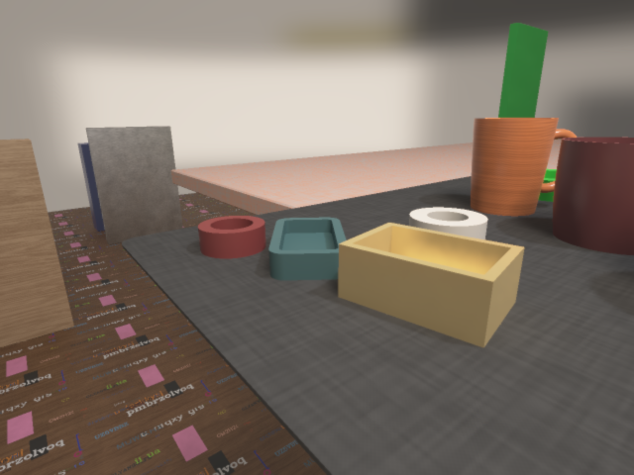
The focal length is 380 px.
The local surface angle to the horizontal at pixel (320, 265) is 90°.
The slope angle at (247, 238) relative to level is 90°.
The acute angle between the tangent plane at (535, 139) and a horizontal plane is 87°.
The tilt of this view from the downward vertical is 72°.
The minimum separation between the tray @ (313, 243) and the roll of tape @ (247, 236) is 0.8 cm.
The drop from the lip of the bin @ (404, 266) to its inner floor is 2.6 cm.
